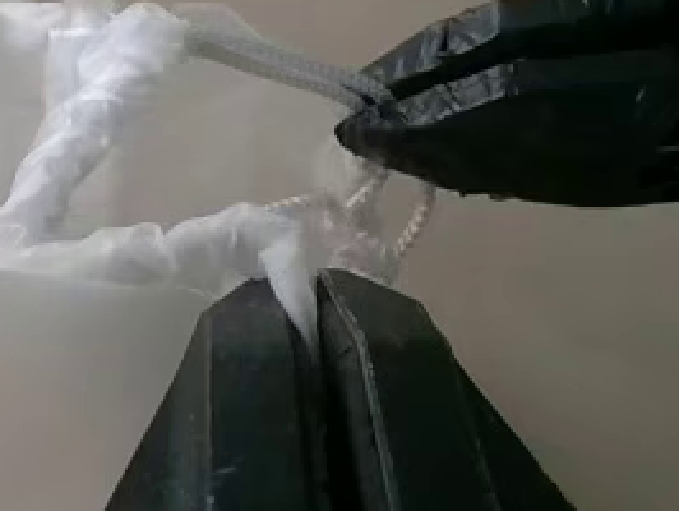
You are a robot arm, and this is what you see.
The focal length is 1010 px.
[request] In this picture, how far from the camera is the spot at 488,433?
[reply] 7.1 cm
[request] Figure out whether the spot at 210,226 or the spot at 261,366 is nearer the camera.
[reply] the spot at 261,366
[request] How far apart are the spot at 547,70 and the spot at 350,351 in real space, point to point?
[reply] 7.5 cm
